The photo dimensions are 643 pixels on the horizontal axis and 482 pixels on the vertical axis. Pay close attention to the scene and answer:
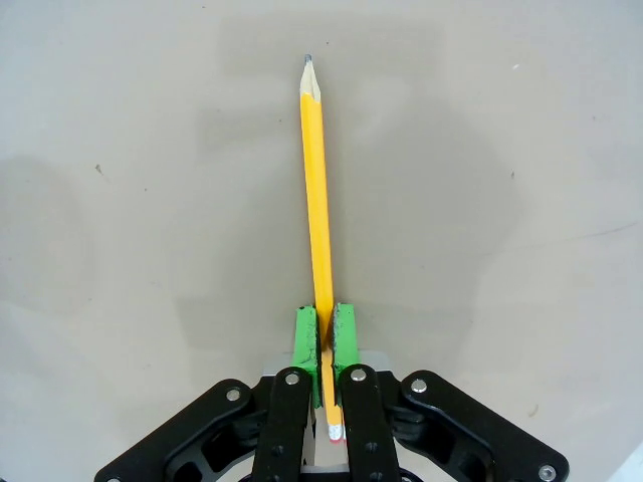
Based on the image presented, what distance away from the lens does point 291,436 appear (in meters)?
0.079

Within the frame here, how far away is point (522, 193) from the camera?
0.133 meters

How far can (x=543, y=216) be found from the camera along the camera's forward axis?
13.7 centimetres

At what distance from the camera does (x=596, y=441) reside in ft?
0.706

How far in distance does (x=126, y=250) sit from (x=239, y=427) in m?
0.091

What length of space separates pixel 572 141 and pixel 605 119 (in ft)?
0.079

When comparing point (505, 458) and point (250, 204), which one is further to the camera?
point (250, 204)

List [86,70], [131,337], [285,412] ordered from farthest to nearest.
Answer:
[131,337] > [86,70] > [285,412]

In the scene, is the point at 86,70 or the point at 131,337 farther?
the point at 131,337

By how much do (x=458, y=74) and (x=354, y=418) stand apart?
0.117m

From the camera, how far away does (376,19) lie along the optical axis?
0.353ft

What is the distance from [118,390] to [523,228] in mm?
220

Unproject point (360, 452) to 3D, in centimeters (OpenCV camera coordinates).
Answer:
(0.8, 4.6, 7.2)

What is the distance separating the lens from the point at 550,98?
0.117 meters

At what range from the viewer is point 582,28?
104 millimetres

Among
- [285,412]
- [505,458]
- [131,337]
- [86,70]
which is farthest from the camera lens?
[131,337]

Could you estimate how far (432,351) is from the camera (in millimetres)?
162

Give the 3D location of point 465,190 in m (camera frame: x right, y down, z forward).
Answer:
(0.055, -0.022, 0.132)

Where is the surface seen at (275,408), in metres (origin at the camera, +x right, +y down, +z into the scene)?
(-0.012, 0.042, 0.088)

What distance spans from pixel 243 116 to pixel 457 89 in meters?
0.078

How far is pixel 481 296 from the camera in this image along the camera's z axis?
0.151m

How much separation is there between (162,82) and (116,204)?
0.171 ft

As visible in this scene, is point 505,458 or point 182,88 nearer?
point 505,458
